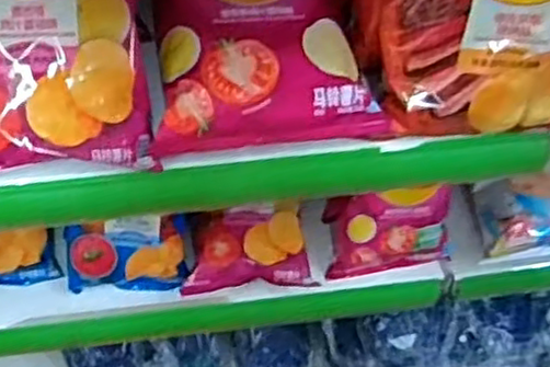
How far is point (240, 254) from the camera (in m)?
0.736
